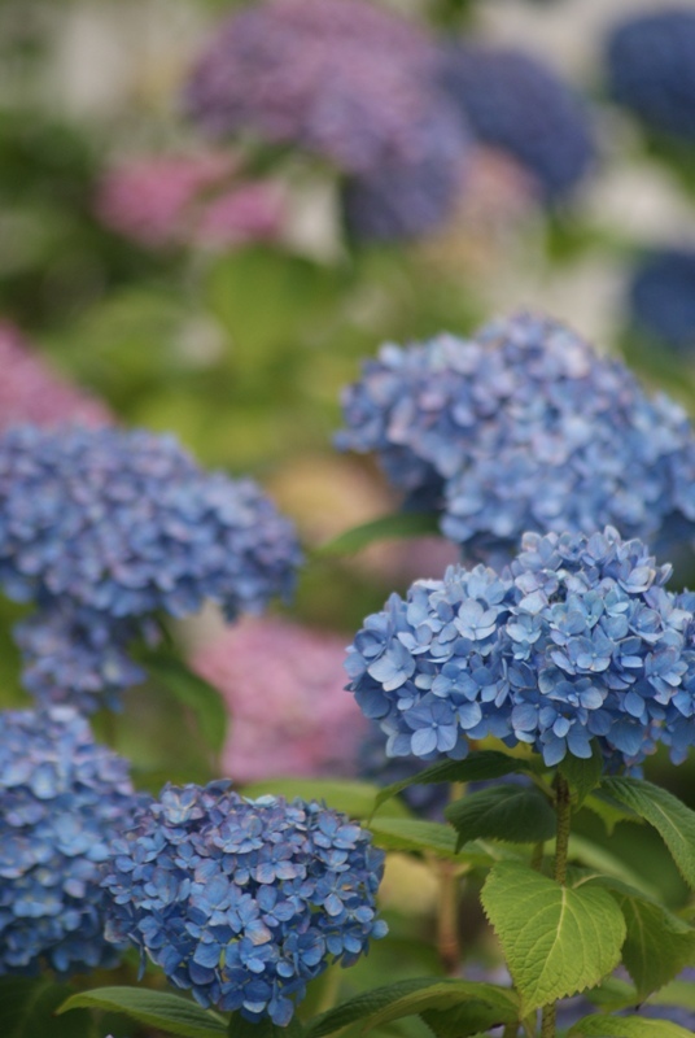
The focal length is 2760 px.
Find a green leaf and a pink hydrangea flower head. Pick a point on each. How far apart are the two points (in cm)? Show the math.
Green leaf: pixel (329, 793), depth ~ 146.9 cm
Pink hydrangea flower head: pixel (283, 701), depth ~ 190.5 cm
Gap in the image plane ~ 4.0 cm
Depth gap = 190.5 - 146.9 = 43.6 cm
Total distance = sqrt(gap in the image plane**2 + depth gap**2) = sqrt(4.0**2 + 43.6**2) = 43.8 cm
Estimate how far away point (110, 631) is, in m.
1.572
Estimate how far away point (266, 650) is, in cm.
195.2
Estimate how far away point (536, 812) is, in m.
1.312
